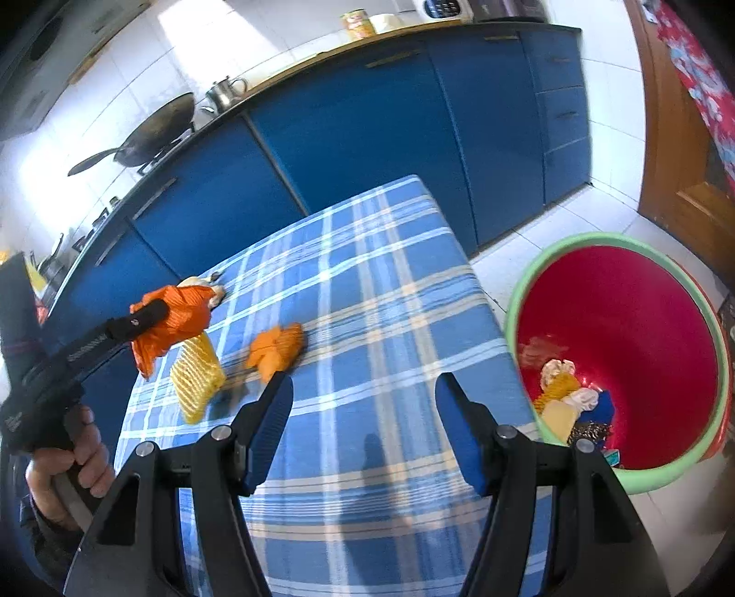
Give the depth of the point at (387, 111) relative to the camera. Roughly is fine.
56 cm.
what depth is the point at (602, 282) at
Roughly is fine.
24 cm.
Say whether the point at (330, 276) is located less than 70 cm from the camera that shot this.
Yes.
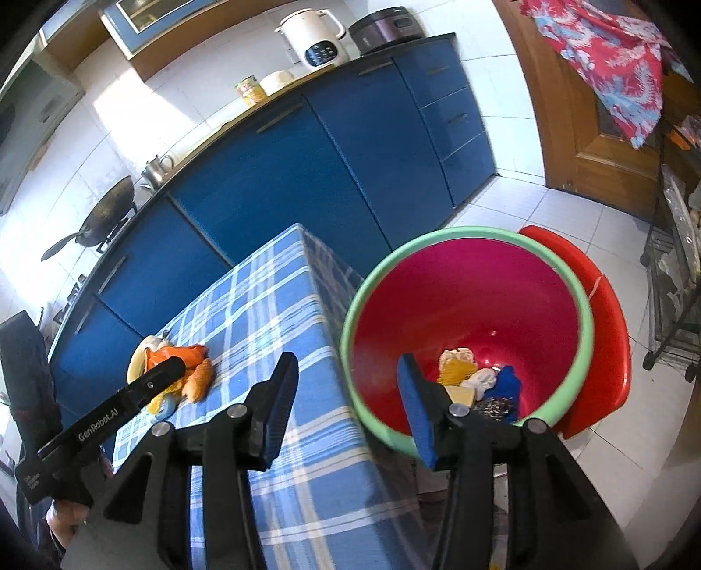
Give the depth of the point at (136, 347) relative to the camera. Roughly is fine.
65 cm.
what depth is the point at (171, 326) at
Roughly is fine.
51 cm.
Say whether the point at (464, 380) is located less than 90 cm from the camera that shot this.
Yes.
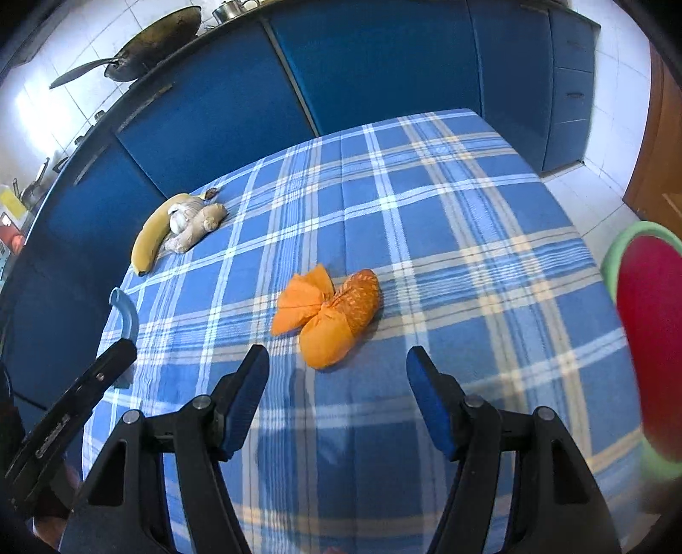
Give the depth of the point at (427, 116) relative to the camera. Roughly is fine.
27 cm.
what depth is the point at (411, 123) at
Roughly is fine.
27 cm.
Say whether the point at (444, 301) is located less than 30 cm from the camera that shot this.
Yes.
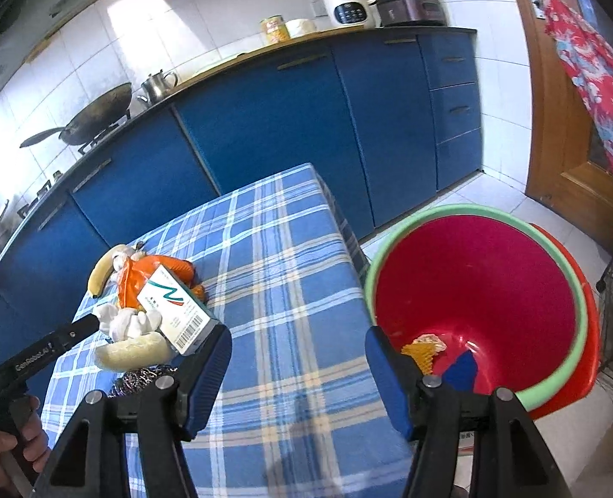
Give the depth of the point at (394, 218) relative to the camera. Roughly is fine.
106 cm.
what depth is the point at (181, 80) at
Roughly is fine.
86 cm.
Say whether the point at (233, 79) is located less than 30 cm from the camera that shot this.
No.
